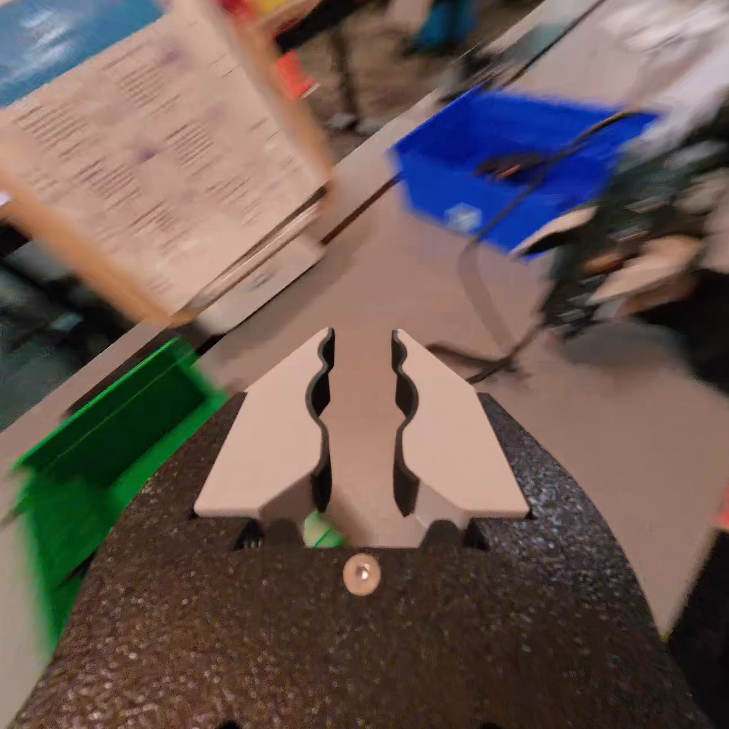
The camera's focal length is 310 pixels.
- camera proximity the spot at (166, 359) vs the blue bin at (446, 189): spot at (166, 359)
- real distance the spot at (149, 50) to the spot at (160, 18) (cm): 3.5
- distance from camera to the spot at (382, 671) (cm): 4.1
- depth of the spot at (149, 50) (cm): 32.0
